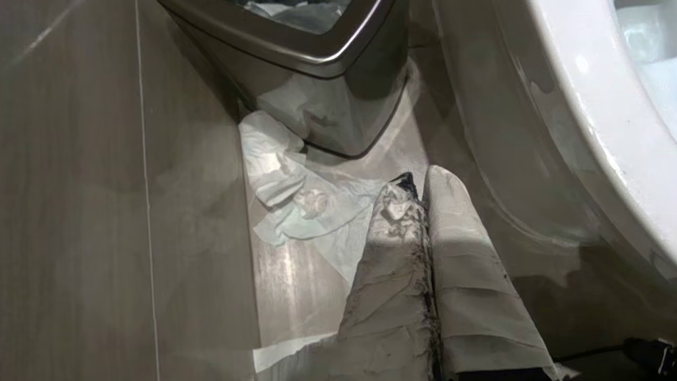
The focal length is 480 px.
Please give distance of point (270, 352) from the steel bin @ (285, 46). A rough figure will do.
42cm
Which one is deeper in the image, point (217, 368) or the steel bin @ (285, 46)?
point (217, 368)
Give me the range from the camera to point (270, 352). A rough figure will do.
66cm
